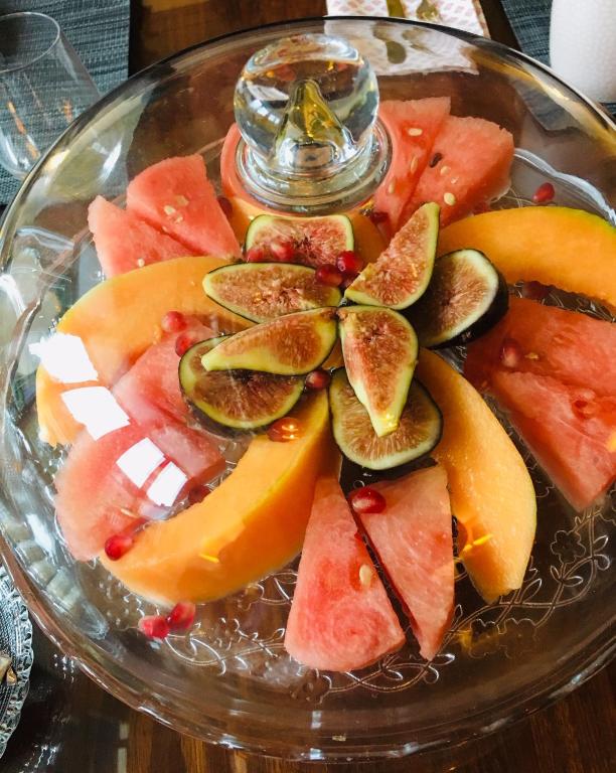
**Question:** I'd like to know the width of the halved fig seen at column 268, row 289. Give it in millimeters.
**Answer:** 26

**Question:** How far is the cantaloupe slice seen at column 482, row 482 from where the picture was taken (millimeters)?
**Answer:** 464

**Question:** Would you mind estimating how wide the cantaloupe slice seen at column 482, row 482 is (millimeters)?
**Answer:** 32

